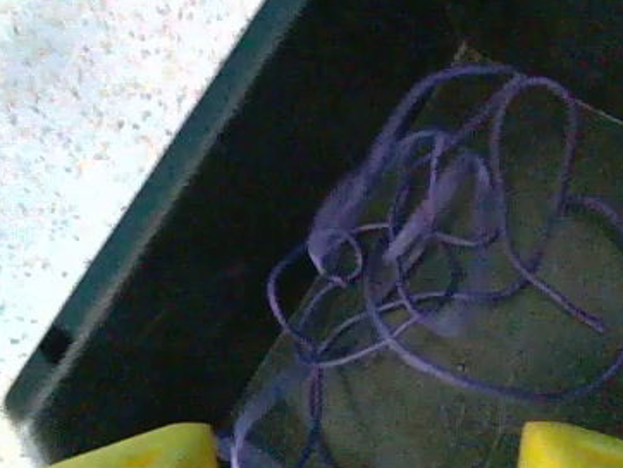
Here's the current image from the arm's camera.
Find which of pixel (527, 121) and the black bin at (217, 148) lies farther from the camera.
Pixel (527, 121).

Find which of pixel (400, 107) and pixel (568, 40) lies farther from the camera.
Pixel (400, 107).

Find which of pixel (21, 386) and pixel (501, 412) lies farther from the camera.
Pixel (501, 412).

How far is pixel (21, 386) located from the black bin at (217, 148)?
2.4 inches.

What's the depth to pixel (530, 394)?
6.7 inches.

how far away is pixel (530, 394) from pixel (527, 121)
2.9 inches.

